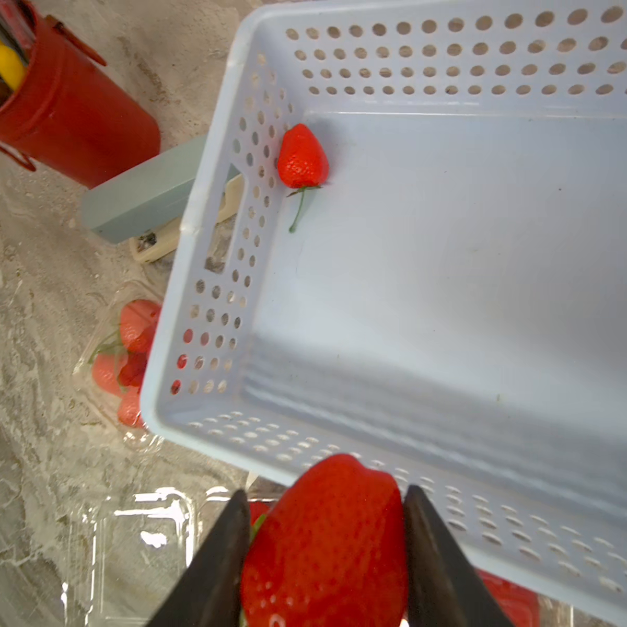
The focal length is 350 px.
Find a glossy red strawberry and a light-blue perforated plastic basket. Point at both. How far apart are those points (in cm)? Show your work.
Glossy red strawberry: pixel (325, 549), depth ≈ 7.5 cm
Light-blue perforated plastic basket: pixel (553, 71), depth ≈ 21.5 cm
Difference across the image ≈ 23.0 cm
Depth difference = 21.5 - 7.5 = 14.0 cm
Straight-line distance = √(difference across the image² + depth difference²) = √(23.0² + 14.0²) = 26.9 cm
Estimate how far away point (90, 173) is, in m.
0.308
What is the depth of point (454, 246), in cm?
24.5
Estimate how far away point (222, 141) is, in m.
0.220
